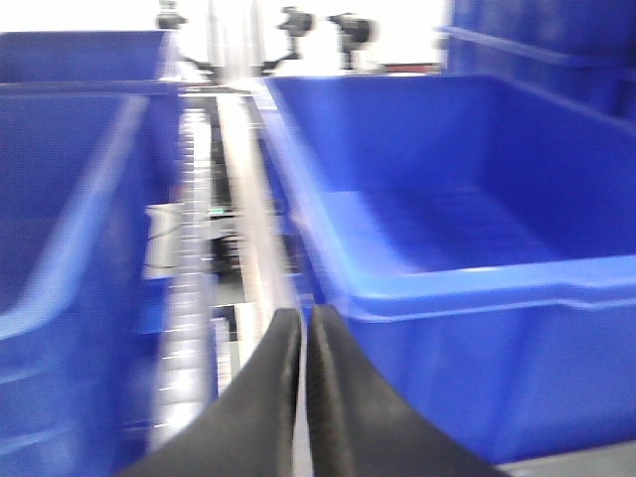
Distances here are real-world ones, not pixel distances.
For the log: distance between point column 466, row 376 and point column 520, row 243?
It's about 35.8 centimeters.
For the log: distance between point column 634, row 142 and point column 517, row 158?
It's about 18.3 centimeters.
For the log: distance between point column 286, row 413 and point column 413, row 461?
It's about 2.1 centimeters.
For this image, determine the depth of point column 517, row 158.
65.5 centimeters.
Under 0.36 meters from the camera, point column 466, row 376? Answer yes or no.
Yes
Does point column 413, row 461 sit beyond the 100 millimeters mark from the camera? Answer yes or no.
No
